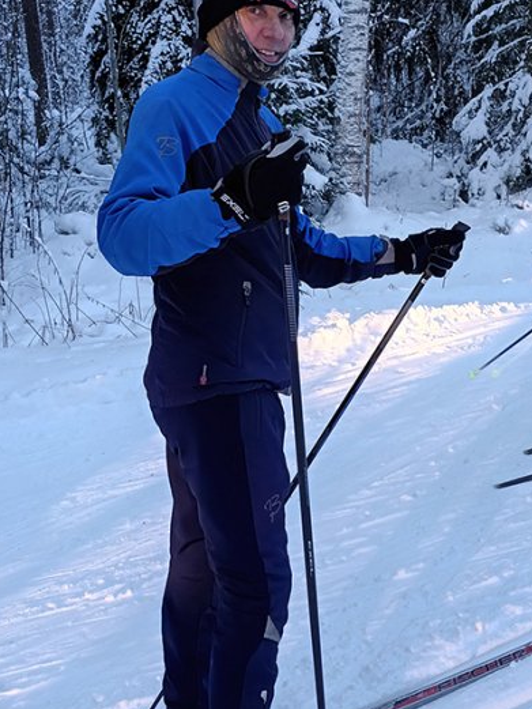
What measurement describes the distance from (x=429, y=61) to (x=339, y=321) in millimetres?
9272

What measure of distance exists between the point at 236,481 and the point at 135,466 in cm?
279

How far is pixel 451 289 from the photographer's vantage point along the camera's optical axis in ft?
27.3

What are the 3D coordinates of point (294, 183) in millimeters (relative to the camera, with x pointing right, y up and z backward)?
(62, 373, -1766)

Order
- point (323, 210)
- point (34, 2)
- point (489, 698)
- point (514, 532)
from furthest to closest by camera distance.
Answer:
point (34, 2)
point (323, 210)
point (514, 532)
point (489, 698)

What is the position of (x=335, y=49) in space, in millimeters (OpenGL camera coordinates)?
(898, 3979, -10397)

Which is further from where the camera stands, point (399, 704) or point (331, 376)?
point (331, 376)

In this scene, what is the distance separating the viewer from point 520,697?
106 inches

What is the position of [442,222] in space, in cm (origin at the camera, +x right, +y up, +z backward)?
(267, 199, -1217)

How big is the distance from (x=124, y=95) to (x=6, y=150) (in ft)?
11.7

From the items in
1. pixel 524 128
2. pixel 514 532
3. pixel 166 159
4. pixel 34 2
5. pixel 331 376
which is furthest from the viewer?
pixel 34 2

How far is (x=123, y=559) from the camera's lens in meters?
3.85

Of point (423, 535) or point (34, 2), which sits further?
point (34, 2)

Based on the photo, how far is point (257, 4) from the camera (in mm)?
1973

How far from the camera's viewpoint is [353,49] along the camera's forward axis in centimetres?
942

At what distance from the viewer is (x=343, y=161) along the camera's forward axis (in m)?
10.0

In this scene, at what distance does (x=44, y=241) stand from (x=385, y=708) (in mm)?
9560

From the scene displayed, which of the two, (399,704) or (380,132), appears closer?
(399,704)

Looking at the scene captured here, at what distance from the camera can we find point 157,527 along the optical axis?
409cm

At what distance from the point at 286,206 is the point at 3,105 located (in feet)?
42.2

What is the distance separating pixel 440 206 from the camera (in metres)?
14.0

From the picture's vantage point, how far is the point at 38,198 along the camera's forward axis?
1302cm

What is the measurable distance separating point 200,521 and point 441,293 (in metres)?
6.10
